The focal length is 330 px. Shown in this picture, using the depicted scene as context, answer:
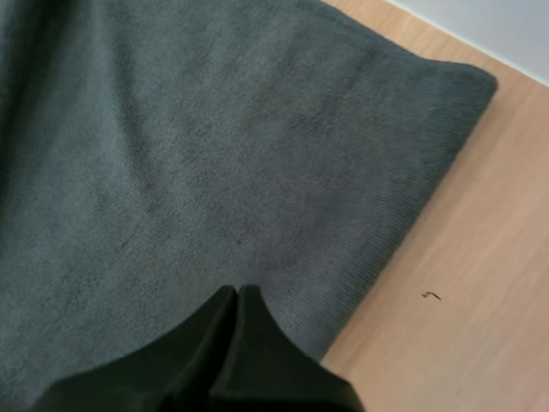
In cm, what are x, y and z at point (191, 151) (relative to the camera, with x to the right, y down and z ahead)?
(-5.7, -3.8, 21.7)

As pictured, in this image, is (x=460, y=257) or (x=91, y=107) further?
(x=91, y=107)

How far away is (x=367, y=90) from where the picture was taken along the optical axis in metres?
0.212

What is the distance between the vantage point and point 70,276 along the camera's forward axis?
20.8cm

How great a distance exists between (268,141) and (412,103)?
0.305 feet

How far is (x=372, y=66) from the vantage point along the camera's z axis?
21.5 centimetres

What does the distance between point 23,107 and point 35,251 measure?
10.8cm

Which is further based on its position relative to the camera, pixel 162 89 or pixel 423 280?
pixel 162 89

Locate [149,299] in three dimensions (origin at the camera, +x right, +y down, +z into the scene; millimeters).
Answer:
(-77, 54, 199)

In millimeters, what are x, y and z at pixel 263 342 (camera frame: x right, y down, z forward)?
(-3, 30, 75)

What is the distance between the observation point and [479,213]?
19.0cm

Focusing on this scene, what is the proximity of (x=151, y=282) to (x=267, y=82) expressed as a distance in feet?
0.488

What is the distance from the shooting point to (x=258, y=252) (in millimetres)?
198

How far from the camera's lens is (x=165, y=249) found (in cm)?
20.5

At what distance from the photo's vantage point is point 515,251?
18.3cm

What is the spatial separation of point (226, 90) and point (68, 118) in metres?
0.117

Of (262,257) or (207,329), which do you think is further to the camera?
(262,257)

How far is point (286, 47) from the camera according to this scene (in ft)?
0.746

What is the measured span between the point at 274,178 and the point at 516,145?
14.7 centimetres

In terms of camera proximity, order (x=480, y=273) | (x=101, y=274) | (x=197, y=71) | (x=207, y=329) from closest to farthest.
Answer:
(x=207, y=329), (x=480, y=273), (x=101, y=274), (x=197, y=71)

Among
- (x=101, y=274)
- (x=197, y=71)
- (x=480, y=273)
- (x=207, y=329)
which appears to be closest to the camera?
(x=207, y=329)

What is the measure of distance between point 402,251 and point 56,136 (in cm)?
24.5

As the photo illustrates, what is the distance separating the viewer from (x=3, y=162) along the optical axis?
230mm
